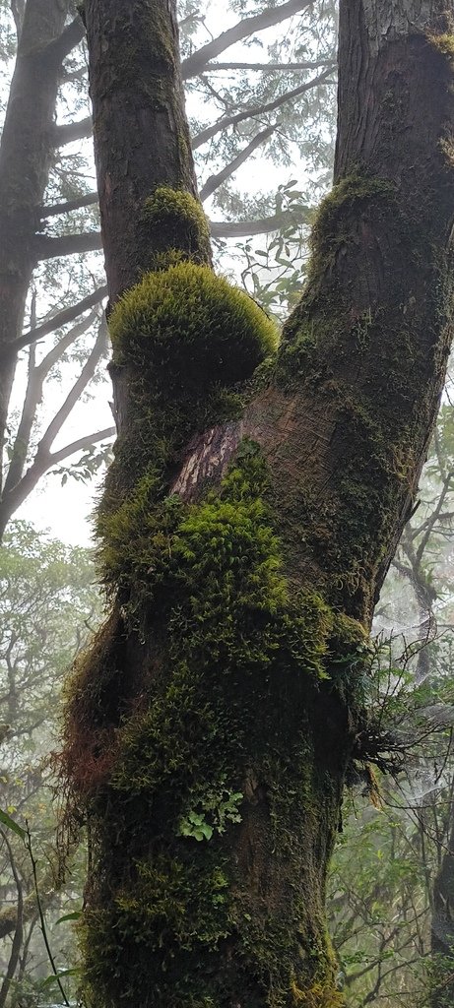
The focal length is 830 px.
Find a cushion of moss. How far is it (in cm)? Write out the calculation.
Pixel: (192, 325)
Edge pixels: (113, 312), (277, 339)
Size in the image = √((277 - 113)² + (339 - 312)²) = 166 px
Real size ≈ 31.0 cm
Depth = focal length · real size / size in the image = 830 · 31.0 / 166 = 155.0 cm
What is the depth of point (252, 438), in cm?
139.7
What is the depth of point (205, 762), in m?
1.15
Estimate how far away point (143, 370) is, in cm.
156.6
